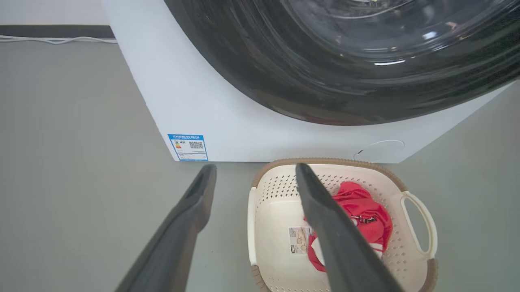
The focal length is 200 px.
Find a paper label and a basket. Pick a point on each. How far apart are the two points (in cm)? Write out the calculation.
Paper label: pixel (188, 144), depth ≈ 41.1 cm
Basket: pixel (284, 271), depth ≈ 39.0 cm
Difference across the image ≈ 32.3 cm
Depth difference = 41.1 − 39.0 = 2.1 cm
Distance = √(difference across the image² + depth difference²) = √(32.3² + 2.1²) = 32.4 cm
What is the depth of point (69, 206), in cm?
41.7
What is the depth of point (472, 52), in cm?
21.9
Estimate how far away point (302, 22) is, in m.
0.217
